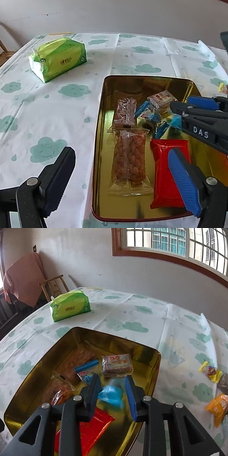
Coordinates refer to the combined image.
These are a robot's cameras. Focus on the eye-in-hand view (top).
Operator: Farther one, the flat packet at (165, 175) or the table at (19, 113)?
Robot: The table
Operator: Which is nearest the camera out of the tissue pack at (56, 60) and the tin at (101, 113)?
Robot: The tin
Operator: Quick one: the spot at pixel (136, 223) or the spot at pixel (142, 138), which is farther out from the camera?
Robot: The spot at pixel (142, 138)
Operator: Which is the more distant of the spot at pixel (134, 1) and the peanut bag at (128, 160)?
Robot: The spot at pixel (134, 1)
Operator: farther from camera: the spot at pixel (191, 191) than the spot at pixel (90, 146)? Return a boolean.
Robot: False
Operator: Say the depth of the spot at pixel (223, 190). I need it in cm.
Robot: About 6.2 cm
